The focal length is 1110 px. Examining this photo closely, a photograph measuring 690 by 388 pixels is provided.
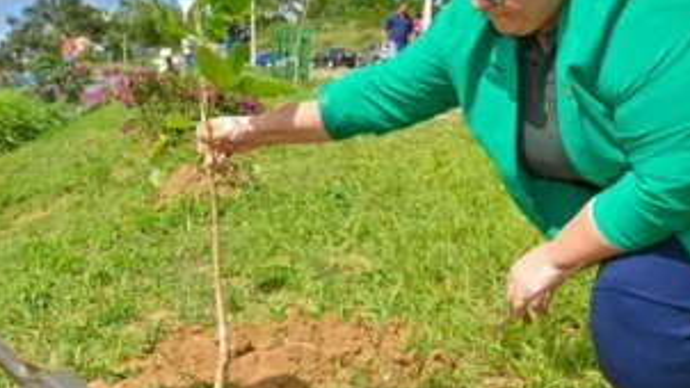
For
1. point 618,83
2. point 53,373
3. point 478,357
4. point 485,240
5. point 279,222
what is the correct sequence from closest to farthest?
point 618,83 → point 53,373 → point 478,357 → point 485,240 → point 279,222

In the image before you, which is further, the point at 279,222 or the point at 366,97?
the point at 279,222

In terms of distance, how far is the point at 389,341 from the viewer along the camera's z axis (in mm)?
3317

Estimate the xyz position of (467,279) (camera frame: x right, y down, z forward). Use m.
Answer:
(0.40, 0.28, 3.83)

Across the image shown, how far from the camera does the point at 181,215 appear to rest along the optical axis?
6.18 m

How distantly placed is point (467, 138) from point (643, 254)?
19.8 feet

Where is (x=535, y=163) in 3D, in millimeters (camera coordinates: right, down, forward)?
(365, -62, 2230)

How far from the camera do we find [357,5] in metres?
46.1

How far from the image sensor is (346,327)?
134 inches

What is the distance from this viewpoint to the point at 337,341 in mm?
3295

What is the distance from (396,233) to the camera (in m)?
4.66

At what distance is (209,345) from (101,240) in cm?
287

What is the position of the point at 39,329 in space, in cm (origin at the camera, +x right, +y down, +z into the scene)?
(-113, 51, 404)

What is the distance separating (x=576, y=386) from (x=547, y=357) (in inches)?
6.9

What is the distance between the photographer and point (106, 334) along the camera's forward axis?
3.78 m

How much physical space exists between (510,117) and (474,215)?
2.67m

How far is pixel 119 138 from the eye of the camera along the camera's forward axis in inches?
550

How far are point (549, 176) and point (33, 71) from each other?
2748 cm

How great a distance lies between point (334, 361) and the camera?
10.3ft

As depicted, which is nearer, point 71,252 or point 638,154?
point 638,154

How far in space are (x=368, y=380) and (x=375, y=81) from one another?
3.07 feet

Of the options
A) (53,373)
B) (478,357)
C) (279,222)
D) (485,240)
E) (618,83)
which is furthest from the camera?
(279,222)

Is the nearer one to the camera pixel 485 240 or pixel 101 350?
pixel 101 350
